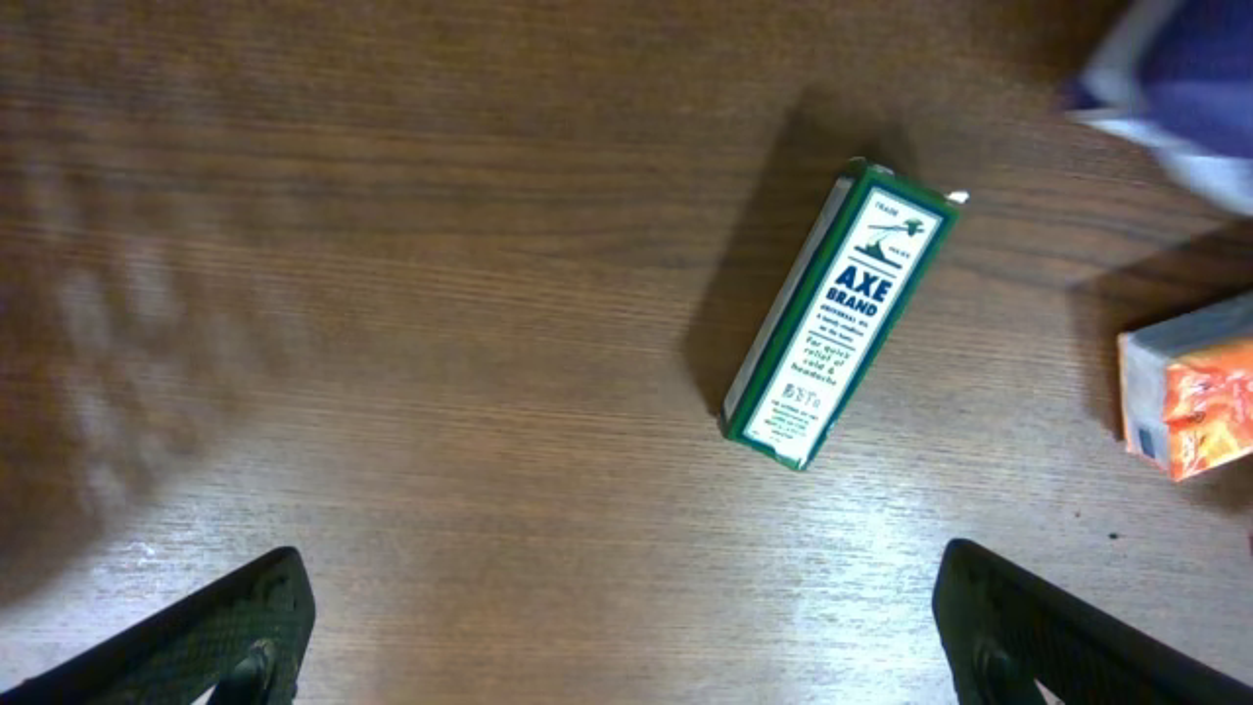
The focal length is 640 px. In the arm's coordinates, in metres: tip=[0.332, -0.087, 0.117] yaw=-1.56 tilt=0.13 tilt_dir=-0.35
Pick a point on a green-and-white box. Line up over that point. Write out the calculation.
Green-and-white box: pixel (885, 218)
Going straight down, the gripper lands at: (608, 331)
Error right in the image ≈ 0.077 m
Error up in the image ≈ 0.042 m
Image right, in the arm's axes = (cos(yaw), sin(yaw)) = (cos(-1.56), sin(-1.56)) = (0.011, -1.000)
Image up, in the arm's axes = (-sin(yaw), cos(yaw)) = (1.000, 0.011)
Move = error right · image right + error up · image up = 0.077 · (0.011, -1.000) + 0.042 · (1.000, 0.011) = (0.043, -0.077) m
Target = tip + move = (0.332, -0.087) + (0.043, -0.077) = (0.375, -0.164) m
Length of the move = √(0.043² + (-0.077)²) = 0.088 m
Lined up already (within 0.02 m)? 0.088 ≥ 0.02, so no
